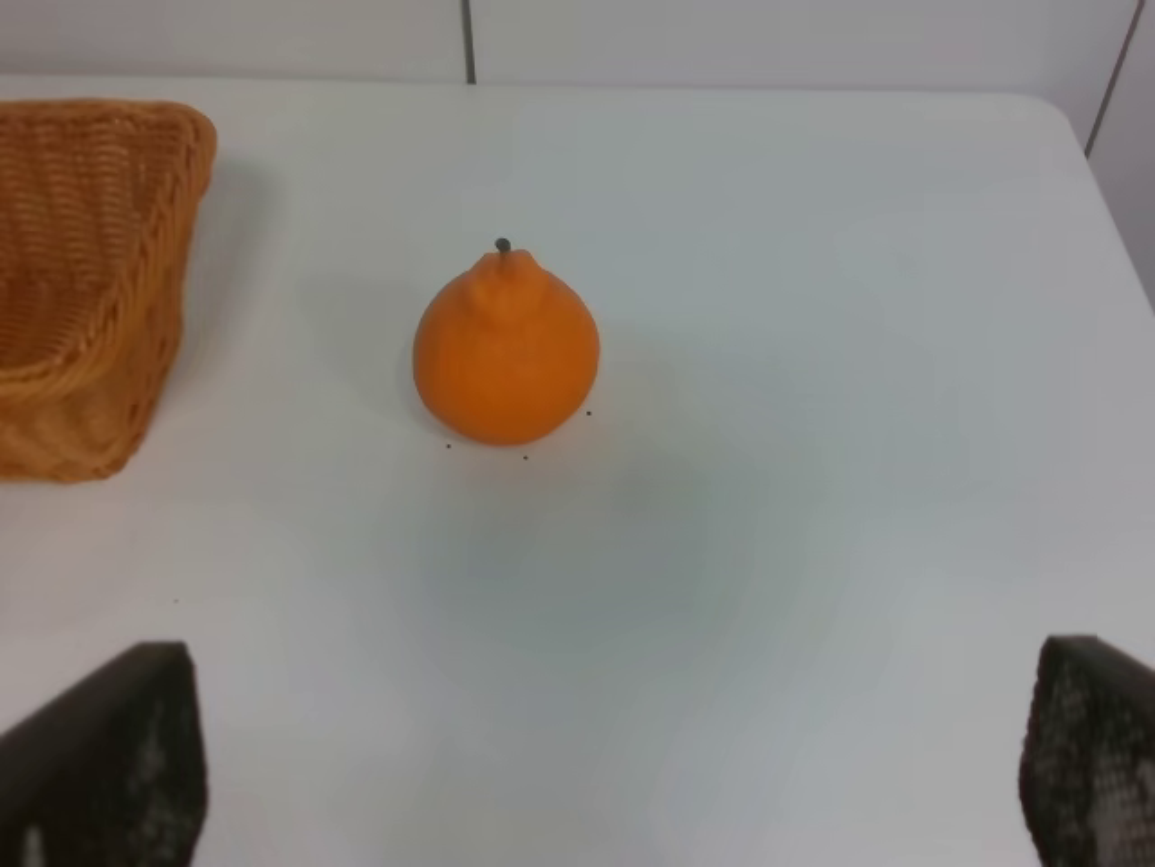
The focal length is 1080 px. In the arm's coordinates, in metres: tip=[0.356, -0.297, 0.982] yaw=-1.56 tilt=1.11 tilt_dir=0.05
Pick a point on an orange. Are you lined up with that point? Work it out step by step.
Orange: at (508, 349)
Where the gripper would land if lowered straight down: below the image
Error right in the image ≈ -0.048 m
Error up in the image ≈ 0.270 m
Image right, in the arm's axes = (cos(yaw), sin(yaw)) = (cos(-1.56), sin(-1.56)) = (0.011, -1.000)
Image up, in the arm's axes = (-sin(yaw), cos(yaw)) = (1.000, 0.011)
Move = error right × image right + error up × image up = -0.048 × (0.011, -1.000) + 0.270 × (1.000, 0.011) = (0.269, 0.051) m
New position = tip + move = (0.356, -0.297) + (0.269, 0.051) = (0.625, -0.246) m
Length of the move = √(0.269² + 0.051²) = 0.274 m
Lined up (within 0.02 m)? 0.274 ≥ 0.02, so no
